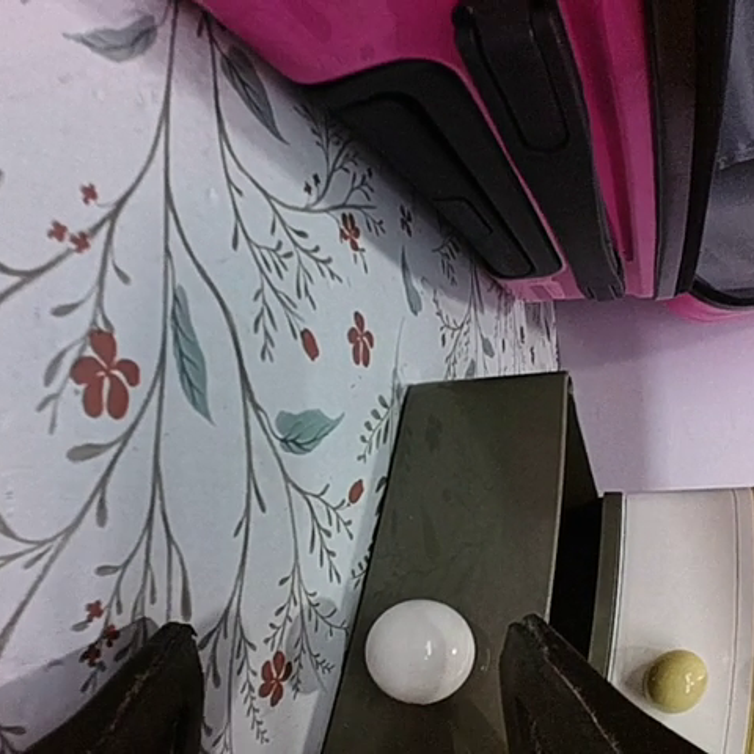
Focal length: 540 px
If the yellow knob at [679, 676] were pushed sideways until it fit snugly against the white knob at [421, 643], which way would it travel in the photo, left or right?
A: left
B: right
A

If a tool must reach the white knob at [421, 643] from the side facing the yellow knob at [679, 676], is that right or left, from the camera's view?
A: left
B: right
B

